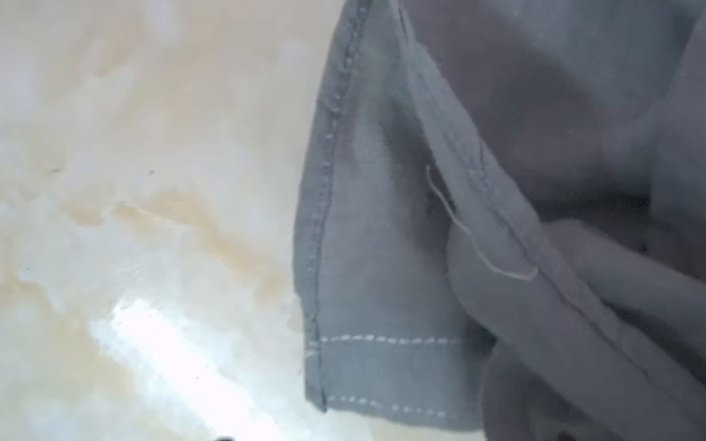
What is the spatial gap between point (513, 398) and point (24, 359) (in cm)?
15.0

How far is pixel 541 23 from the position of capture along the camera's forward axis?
16.3 centimetres

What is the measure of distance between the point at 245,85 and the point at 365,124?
0.160 ft

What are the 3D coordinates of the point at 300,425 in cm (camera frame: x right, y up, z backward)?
(-1.5, -5.4, -18.8)

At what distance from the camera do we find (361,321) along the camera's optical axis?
16.0 centimetres

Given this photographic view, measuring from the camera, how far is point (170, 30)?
7.39 inches

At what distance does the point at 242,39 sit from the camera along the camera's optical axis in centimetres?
18.4

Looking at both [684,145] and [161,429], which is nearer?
[684,145]

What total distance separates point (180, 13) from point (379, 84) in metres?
0.073

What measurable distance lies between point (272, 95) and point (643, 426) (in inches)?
5.01

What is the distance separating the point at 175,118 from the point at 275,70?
3.4 cm

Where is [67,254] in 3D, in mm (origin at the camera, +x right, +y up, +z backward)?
(-88, -8, -197)

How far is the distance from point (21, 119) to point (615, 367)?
0.609 ft

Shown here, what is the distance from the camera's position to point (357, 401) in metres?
0.172

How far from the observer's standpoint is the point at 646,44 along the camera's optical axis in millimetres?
158

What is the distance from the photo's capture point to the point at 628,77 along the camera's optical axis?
0.161m

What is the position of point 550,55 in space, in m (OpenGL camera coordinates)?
(0.056, 0.044, -0.164)

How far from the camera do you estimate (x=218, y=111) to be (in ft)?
0.612

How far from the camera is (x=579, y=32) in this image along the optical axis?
0.531 feet

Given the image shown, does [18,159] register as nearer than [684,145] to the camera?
No
